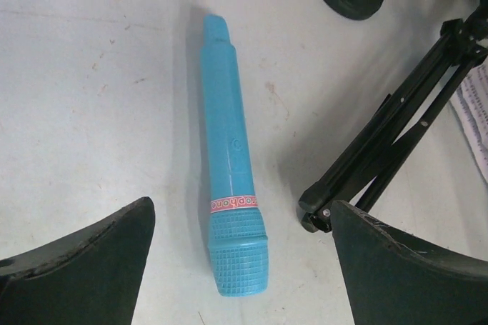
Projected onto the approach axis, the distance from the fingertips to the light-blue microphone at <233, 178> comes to 0.061 m.
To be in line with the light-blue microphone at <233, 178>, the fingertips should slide 0.007 m left.
